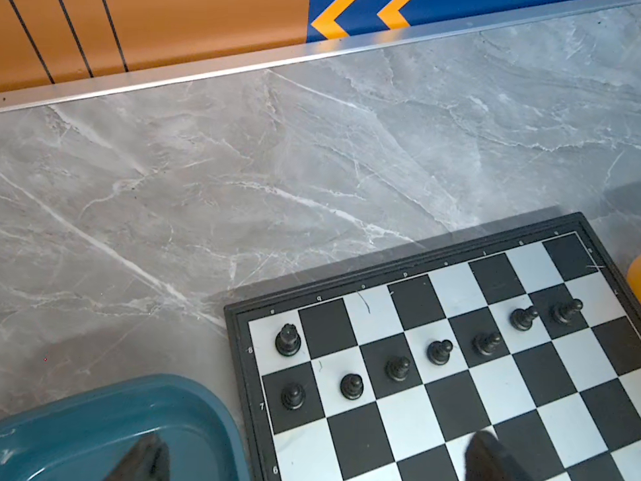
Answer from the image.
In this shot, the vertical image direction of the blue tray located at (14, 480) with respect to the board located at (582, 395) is down.
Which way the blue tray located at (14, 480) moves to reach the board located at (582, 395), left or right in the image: right.
